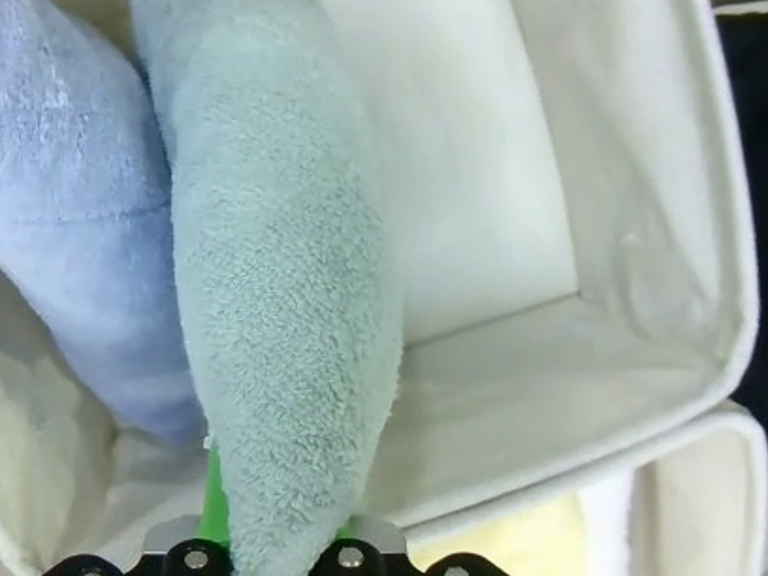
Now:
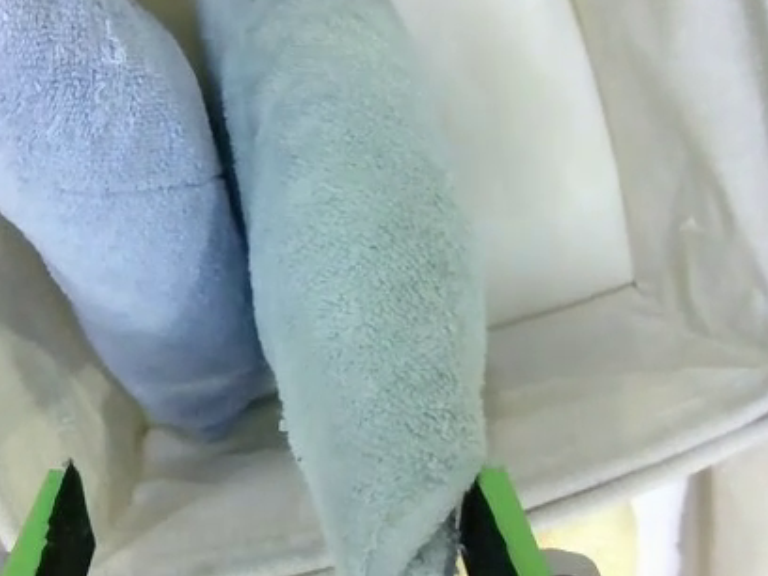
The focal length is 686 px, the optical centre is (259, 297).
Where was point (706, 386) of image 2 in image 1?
[646, 387]
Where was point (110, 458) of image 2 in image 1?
[83, 461]
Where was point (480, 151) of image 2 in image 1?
[433, 169]
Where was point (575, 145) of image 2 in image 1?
[522, 164]
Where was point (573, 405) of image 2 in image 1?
[521, 406]
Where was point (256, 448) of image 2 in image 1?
hidden
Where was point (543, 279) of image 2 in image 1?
[492, 289]
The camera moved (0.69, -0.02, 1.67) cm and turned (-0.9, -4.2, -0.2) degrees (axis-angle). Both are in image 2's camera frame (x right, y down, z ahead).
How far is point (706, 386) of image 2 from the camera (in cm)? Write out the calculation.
Same point in image 1: (646, 387)
Lens distortion: too large to triangulate
Depth ≈ 20.3 cm
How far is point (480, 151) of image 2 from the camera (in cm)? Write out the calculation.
Same point in image 1: (433, 169)
Lens distortion: too large to triangulate
Depth ≈ 29.5 cm
